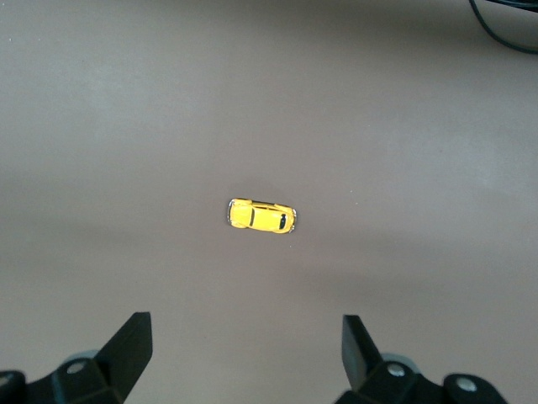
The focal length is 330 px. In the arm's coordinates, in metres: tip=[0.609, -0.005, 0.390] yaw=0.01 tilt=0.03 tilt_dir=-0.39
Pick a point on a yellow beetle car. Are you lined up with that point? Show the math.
Yellow beetle car: pixel (247, 214)
Where the gripper would land: (256, 212)
Error right in the picture ≈ -0.015 m
Error up in the picture ≈ -0.002 m
Picture right, in the arm's axes = (cos(yaw), sin(yaw)) = (cos(0.01), sin(0.01)) = (1.000, 0.010)
Picture up, in the arm's axes = (-sin(yaw), cos(yaw)) = (-0.010, 1.000)
Move = error right * picture right + error up * picture up = -0.015 * (1.000, 0.010) + (-0.002) * (-0.010, 1.000) = (-0.015, -0.002) m
Goal = tip + move = (0.609, -0.005) + (-0.015, -0.002) = (0.594, -0.007) m
Distance to move = sqrt((-0.015)^2 + (-0.002)^2) = 0.015 m
Lined up (within 0.02 m)? 0.015 < 0.02, so yes
